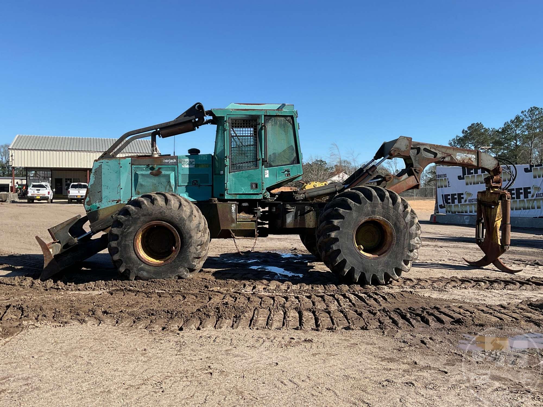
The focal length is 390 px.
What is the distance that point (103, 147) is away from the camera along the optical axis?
157 feet

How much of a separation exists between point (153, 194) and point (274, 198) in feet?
7.45

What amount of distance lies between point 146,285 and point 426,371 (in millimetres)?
4182

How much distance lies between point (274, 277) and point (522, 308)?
3.75 m

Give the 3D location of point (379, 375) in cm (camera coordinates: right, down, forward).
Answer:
(93, 148, 340)

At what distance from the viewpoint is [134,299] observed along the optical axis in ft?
18.0

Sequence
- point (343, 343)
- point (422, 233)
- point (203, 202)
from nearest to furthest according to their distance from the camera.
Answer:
point (343, 343) → point (203, 202) → point (422, 233)

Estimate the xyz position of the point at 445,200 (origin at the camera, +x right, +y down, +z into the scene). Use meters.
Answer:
(9.20, -0.14, 20.80)

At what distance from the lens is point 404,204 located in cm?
638

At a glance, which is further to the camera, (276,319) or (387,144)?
(387,144)

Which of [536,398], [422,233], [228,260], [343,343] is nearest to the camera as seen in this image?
[536,398]

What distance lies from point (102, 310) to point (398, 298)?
4.03m

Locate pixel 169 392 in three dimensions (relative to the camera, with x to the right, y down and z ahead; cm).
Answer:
(-79, 147, 307)

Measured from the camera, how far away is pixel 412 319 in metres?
4.77

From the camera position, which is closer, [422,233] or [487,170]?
[487,170]

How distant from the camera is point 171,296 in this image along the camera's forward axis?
5641 mm

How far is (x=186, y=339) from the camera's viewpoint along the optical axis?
13.6ft

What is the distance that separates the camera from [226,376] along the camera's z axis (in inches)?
132

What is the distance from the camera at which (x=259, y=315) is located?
4.89 metres

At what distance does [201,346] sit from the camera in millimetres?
3973

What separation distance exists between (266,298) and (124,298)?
201 cm

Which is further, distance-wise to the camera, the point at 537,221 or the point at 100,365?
the point at 537,221

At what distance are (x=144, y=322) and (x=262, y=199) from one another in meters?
3.24
